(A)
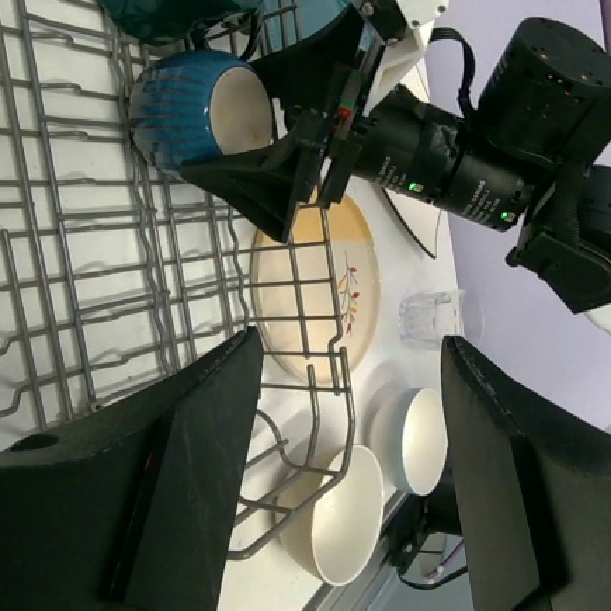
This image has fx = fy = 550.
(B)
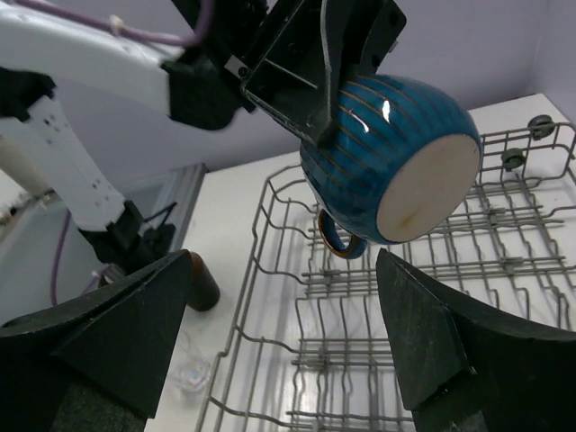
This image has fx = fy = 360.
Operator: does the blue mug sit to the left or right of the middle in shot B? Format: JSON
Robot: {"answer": "right"}
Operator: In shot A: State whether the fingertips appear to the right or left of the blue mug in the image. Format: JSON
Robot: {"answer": "right"}
